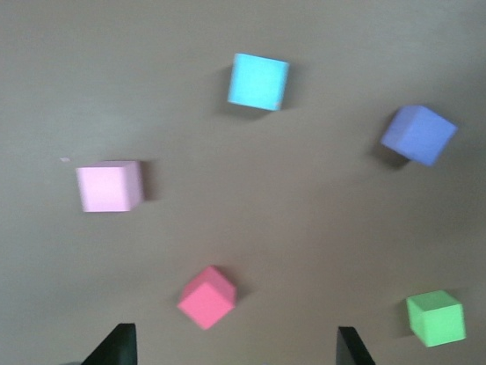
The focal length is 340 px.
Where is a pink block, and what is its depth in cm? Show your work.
Location: (207, 298)
Edges: (189, 317), (227, 279)
Size in pixels = √((227 - 189)² + (317 - 279)²) = 54 px
Real size ≈ 8.1 cm
Depth = focal length · real size / size in pixels = 340 · 8.1 / 54 = 51.0 cm
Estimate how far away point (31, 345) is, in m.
0.598
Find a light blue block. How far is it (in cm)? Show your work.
Location: (258, 79)
Edges: (231, 77), (284, 86)
Size in pixels = √((284 - 231)² + (86 - 77)²) = 54 px
Real size ≈ 6.7 cm
Depth = focal length · real size / size in pixels = 340 · 6.7 / 54 = 42.2 cm
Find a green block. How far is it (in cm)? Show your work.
Location: (436, 316)
Edges: (409, 323), (462, 313)
Size in pixels = √((462 - 409)² + (323 - 313)²) = 54 px
Real size ≈ 8.5 cm
Depth = focal length · real size / size in pixels = 340 · 8.5 / 54 = 53.5 cm
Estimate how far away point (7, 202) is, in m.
0.523
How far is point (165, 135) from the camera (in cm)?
49.8
